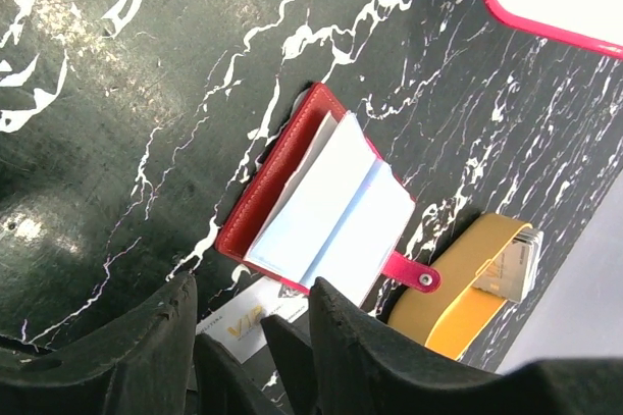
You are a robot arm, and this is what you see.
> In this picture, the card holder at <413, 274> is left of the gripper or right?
Right.
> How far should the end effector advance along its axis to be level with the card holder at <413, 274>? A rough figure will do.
About 12 centimeters, forward only.
